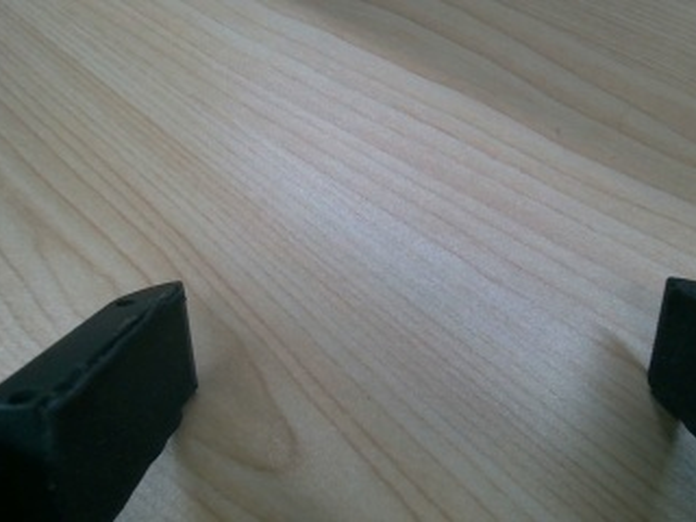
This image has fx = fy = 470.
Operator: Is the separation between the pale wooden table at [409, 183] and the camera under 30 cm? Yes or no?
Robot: Yes
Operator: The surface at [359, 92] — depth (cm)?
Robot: 13.6
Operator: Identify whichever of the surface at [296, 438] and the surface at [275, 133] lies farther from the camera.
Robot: surface at [275, 133]
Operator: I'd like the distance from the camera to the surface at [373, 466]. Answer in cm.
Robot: 9.3
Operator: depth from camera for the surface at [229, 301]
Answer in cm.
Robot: 11.0
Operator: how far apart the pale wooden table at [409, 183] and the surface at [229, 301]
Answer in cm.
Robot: 5.3
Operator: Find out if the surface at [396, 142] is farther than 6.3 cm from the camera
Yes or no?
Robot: Yes
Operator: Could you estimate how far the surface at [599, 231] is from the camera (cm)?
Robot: 11.2
